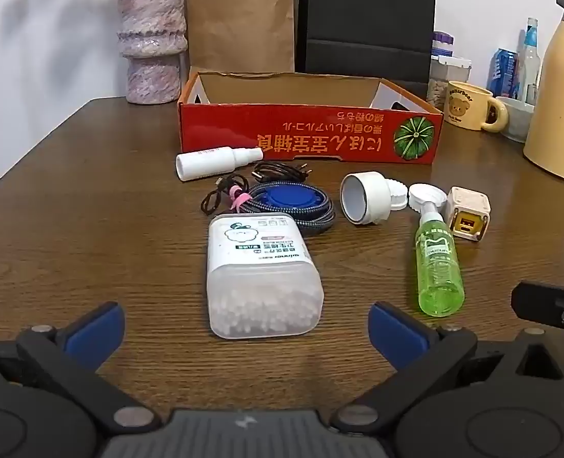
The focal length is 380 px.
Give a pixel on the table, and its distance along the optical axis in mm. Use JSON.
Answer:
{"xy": [44, 238], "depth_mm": 289}

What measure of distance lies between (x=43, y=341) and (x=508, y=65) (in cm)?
99.8

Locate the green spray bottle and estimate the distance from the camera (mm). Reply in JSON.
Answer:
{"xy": [439, 269], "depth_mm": 246}

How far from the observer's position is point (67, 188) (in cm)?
37.0

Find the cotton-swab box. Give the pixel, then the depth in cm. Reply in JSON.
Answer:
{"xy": [262, 276], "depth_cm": 21.1}

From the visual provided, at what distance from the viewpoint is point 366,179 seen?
323mm

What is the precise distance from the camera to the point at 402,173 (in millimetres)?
454

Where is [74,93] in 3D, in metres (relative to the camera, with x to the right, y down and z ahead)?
(-0.463, -0.303, 0.727)

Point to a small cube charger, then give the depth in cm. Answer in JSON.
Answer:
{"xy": [468, 212], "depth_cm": 32.2}

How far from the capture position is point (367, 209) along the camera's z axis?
1.052 feet

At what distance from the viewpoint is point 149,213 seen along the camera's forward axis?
1.104 ft

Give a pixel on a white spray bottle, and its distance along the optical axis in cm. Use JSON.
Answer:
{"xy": [216, 162], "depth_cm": 39.7}

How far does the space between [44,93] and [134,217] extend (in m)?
0.633

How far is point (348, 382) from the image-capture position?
20.1cm

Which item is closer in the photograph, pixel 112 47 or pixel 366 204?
pixel 366 204

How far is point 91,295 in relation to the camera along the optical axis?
241 mm

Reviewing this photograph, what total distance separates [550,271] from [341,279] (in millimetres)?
213

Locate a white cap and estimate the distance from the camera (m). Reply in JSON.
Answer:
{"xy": [365, 197], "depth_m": 0.320}

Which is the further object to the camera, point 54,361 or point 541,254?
point 541,254

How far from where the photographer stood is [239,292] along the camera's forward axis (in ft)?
0.681

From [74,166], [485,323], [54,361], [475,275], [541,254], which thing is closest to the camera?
[54,361]

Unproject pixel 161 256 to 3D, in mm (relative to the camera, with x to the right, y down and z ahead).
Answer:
(-93, 22, 287)

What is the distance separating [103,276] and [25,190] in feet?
0.671
